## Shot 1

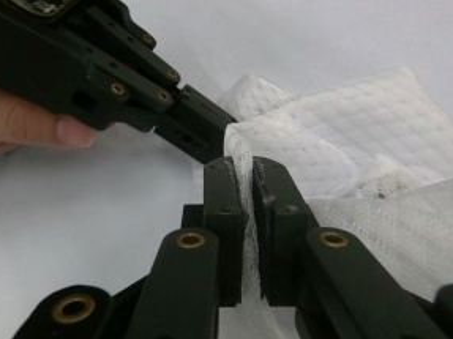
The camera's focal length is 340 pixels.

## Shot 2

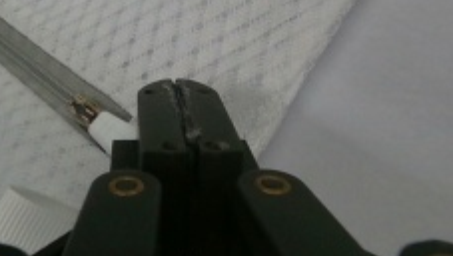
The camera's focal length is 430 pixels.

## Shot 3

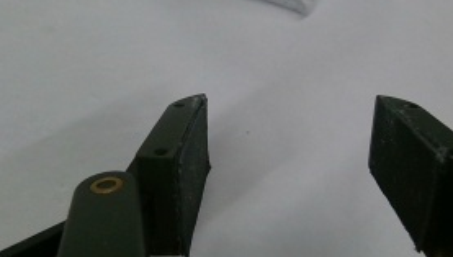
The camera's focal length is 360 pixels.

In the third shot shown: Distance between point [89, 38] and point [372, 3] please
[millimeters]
137 mm.

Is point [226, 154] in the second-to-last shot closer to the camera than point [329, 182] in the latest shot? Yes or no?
Yes.

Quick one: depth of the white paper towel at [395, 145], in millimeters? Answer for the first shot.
171 mm.

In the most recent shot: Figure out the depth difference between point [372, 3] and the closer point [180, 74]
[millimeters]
41 mm.

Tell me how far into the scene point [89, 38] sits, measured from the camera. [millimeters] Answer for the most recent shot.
133 mm.

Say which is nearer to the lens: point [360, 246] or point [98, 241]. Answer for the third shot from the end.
Point [360, 246].

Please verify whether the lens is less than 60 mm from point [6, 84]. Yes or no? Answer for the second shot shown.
No.

